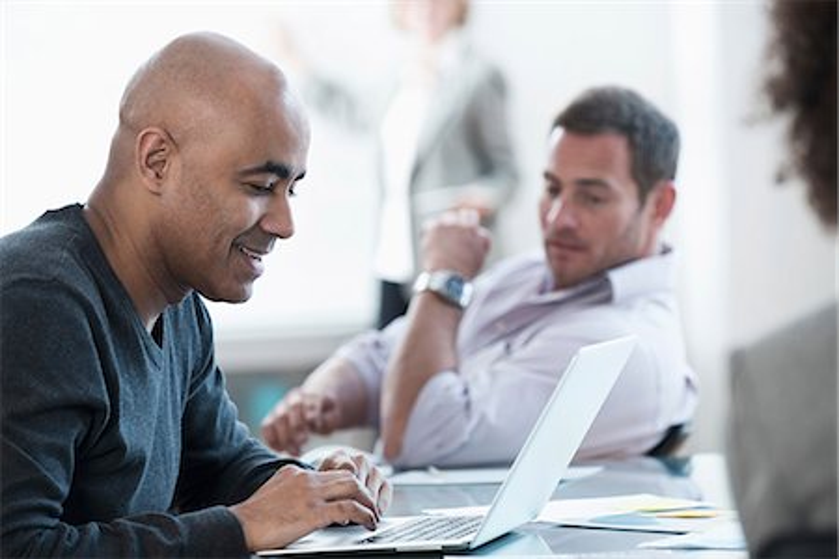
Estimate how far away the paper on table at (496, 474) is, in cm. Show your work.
Opposite edges: (390, 478), (596, 474)
Physical span ≈ 24.8 cm
Apparent span = √((596 - 390)² + (478 - 474)²) = 206 px
Focal length ≈ 2470 px
Distance = focal length · physical span / apparent span = 2470 · 24.8 / 206 = 297.4 cm
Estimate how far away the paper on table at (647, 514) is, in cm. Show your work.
Opposite edges: (544, 509), (733, 517)
Physical span ≈ 20.0 cm
Apparent span = √((733 - 544)² + (517 - 509)²) = 189 px
Distance = focal length · physical span / apparent span = 2470 · 20.0 / 189 = 261.4 cm
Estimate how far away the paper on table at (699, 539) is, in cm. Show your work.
Opposite edges: (640, 545), (745, 544)
Physical span ≈ 10.4 cm
Apparent span = √((745 - 640)² + (545 - 544)²) = 105 px
Distance = focal length · physical span / apparent span = 2470 · 10.4 / 105 = 244.6 cm
